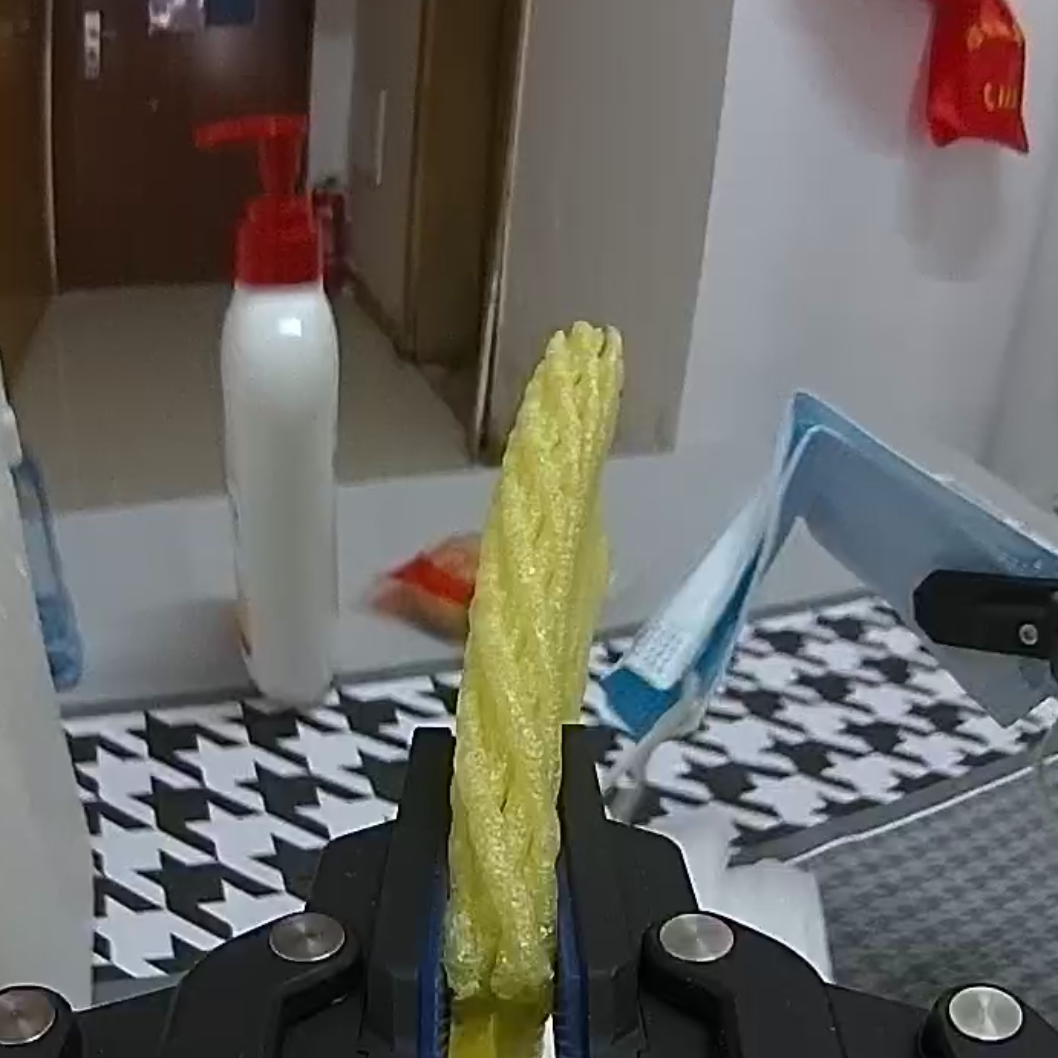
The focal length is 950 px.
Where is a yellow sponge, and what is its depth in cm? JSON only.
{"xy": [544, 545], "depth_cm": 12.0}
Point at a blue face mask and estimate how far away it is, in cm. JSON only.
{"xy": [891, 518], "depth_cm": 21.7}
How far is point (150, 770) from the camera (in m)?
0.29
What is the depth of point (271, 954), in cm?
7.7
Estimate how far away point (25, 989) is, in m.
0.07
